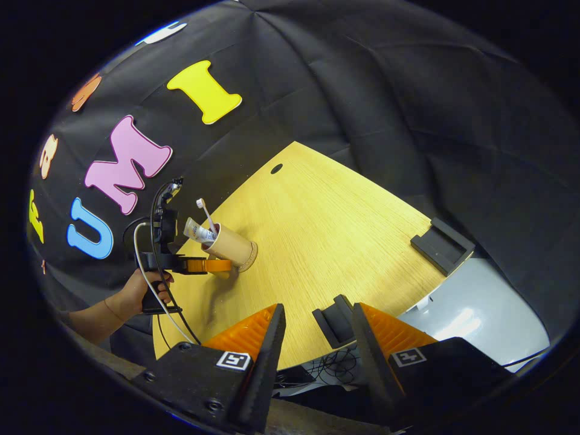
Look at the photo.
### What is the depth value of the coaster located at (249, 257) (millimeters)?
Around 409 mm.

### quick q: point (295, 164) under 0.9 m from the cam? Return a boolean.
True

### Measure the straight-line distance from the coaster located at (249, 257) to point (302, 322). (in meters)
Straight line: 0.217 m.

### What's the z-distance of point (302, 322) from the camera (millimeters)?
Roughly 233 mm from the viewpoint.

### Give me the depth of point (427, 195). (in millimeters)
Maybe 591 mm.

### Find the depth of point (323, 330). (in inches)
7.6 in.

